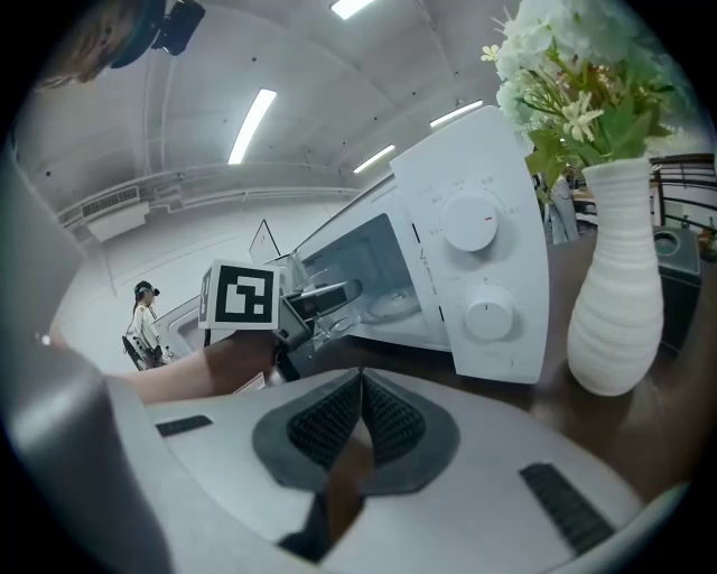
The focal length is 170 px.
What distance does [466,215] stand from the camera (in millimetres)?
96

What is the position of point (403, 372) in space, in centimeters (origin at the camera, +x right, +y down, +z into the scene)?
(6.5, 13.3, 24.2)

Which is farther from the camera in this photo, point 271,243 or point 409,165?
point 271,243

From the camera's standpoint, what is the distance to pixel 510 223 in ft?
0.290

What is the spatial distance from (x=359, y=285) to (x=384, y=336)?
5.14 inches

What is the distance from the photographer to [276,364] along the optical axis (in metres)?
0.173

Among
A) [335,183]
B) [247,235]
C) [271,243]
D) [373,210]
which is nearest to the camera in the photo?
[373,210]

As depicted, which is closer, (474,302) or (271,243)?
(474,302)

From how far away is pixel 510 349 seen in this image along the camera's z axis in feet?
0.401

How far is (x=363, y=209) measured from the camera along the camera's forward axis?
20.9cm

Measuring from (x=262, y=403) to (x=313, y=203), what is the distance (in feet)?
16.449

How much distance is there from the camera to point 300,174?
12.094 ft

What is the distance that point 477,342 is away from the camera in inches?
5.71

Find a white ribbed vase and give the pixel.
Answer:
(622,297)

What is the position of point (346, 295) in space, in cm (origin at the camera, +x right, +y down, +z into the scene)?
(-1.9, 1.1, 21.2)

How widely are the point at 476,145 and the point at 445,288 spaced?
11.8 centimetres

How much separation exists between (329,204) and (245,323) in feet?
17.522

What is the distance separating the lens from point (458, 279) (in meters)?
0.135
